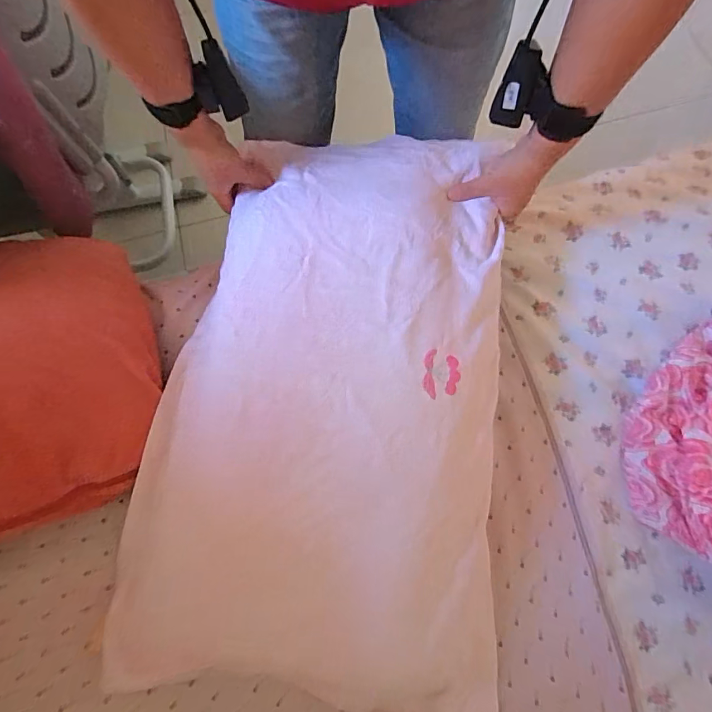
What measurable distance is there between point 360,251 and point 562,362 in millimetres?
289

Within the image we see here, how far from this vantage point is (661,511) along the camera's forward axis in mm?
478

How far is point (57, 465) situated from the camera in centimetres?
45.2

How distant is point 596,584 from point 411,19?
0.69 meters

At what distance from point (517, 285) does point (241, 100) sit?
0.40m

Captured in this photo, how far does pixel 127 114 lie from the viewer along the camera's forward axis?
3.685 ft

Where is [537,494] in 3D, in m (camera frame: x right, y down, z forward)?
(0.212, 0.162, 0.506)

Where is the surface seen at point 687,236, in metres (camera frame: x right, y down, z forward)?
(0.434, -0.157, 0.559)

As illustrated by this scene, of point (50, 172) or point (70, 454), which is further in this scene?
point (50, 172)

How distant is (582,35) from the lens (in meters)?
0.34

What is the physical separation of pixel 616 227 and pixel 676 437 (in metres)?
0.28

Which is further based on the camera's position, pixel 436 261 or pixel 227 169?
pixel 227 169

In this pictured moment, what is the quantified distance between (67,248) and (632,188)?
0.80 metres

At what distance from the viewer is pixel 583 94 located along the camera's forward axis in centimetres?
37.1

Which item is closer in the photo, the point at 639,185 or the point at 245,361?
the point at 245,361

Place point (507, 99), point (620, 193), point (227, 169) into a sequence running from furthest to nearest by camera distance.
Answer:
point (620, 193)
point (227, 169)
point (507, 99)

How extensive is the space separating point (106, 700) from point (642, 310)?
0.77 meters

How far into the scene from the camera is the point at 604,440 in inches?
20.50

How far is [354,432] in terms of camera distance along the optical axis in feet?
1.41

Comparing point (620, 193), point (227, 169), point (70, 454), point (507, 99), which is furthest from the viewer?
point (620, 193)

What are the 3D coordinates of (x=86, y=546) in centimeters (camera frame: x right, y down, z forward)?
(-31.2, 21.9, 49.6)

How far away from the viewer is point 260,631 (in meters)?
0.45

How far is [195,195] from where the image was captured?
1150 mm
